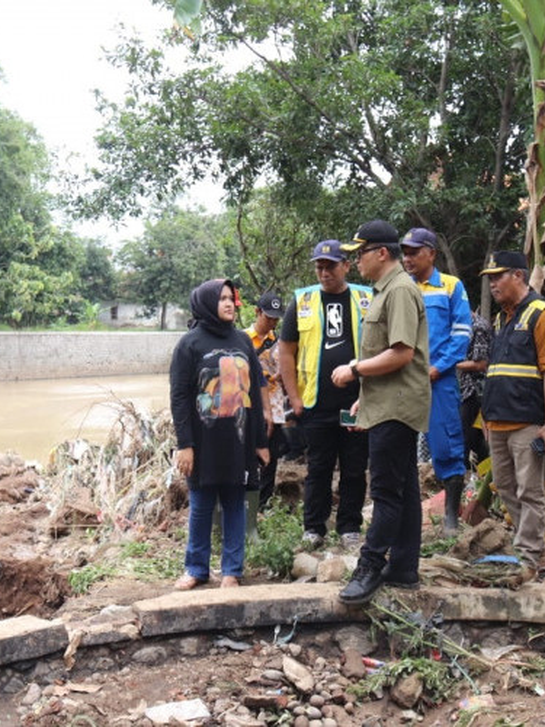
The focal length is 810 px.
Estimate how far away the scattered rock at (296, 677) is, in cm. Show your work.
Edge pixels: (281, 657), (314, 689)
Real size ≈ 17.9 cm
Size in the image = sqrt((314 - 281)^2 + (689 - 657)^2) = 46 px
Distance = focal length * real size / size in the image = 810 * 17.9 / 46 = 315.2 cm
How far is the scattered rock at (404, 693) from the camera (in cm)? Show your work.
Edge pixels: (409, 674), (409, 709)
Real size ≈ 13.4 cm
Size in the image = 709 - 674 = 35 px
Distance = focal length * real size / size in the image = 810 * 13.4 / 35 = 310.1 cm
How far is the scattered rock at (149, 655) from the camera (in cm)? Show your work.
Edge pixels: (131, 657), (167, 654)
Real size ≈ 15.0 cm
Size in the image = sqrt((167 - 131)^2 + (657 - 654)^2) = 36 px
Distance = focal length * real size / size in the image = 810 * 15.0 / 36 = 337.5 cm
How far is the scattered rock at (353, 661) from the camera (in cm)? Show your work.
Edge pixels: (352, 648), (352, 678)
Real size ≈ 12.5 cm
Size in the image = 678 - 648 = 30 px
Distance = focal length * real size / size in the image = 810 * 12.5 / 30 = 337.5 cm
